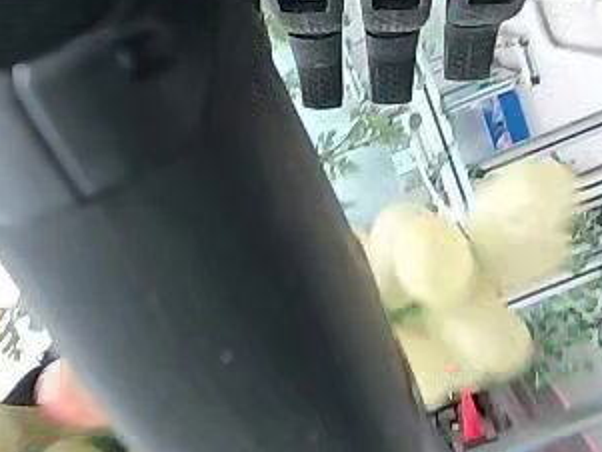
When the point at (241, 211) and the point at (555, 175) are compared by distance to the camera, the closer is the point at (241, 211).
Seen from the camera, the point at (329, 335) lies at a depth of 73 millimeters.
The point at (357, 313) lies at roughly 77 millimeters from the camera.
